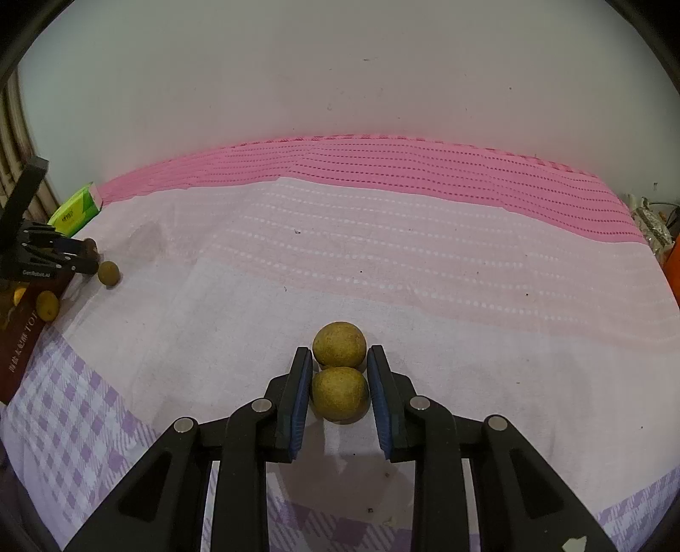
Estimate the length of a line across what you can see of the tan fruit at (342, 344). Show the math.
Real size ≈ 2.3 cm
Opposite edges: (313, 344), (366, 344)
Apparent size = 366 − 313 = 53 px
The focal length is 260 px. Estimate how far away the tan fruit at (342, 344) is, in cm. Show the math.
Distance from the camera = focal length × real size ÷ apparent size = 260 × 2.3 ÷ 53 = 11.3 cm
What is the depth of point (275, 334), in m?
0.140
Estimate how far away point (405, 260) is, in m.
0.170
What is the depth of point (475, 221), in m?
0.195
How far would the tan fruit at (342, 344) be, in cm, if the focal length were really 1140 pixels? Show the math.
Distance from the camera = focal length × real size ÷ apparent size = 1140 × 2.3 ÷ 53 = 49.5 cm
